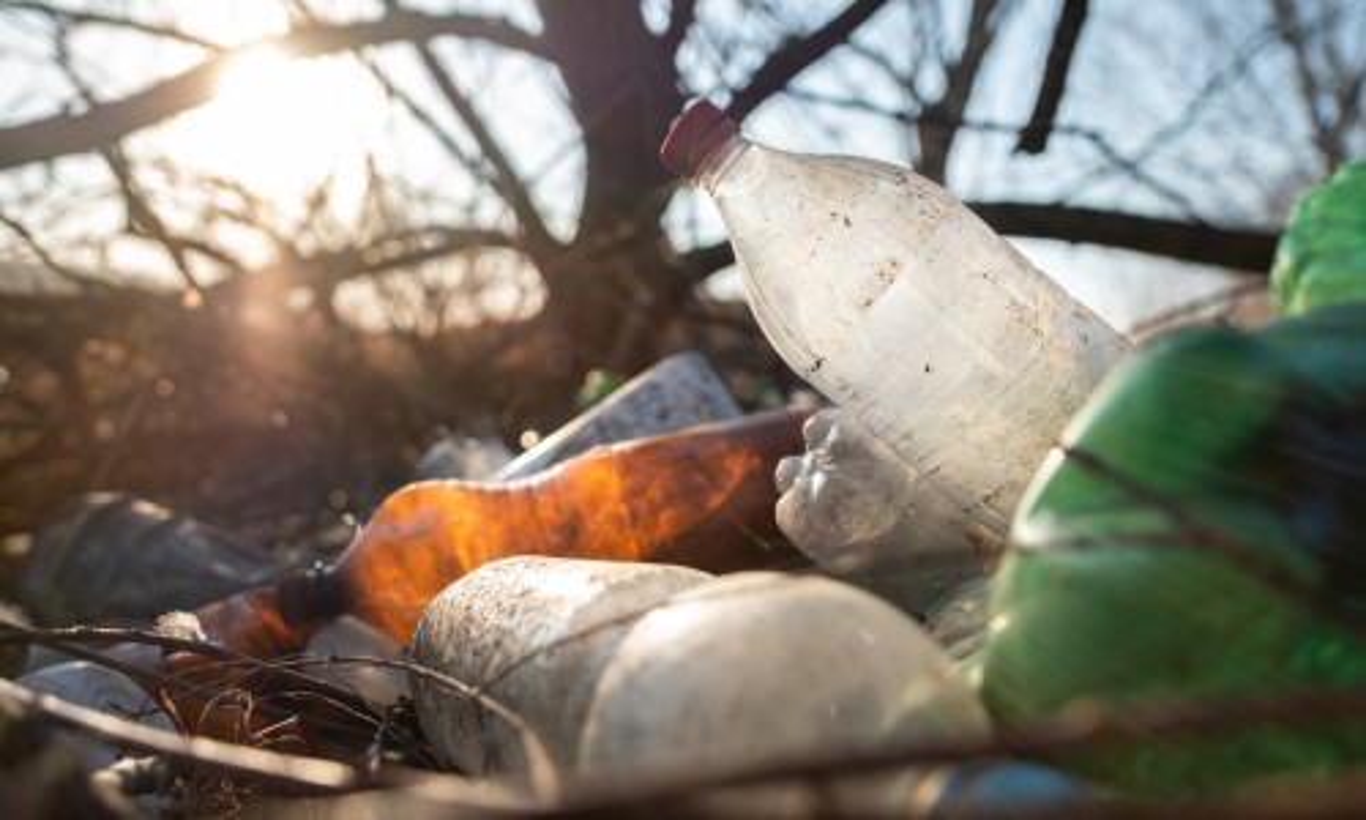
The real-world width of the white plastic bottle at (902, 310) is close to 0.107 metres.
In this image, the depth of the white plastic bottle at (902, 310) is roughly 0.734 metres.
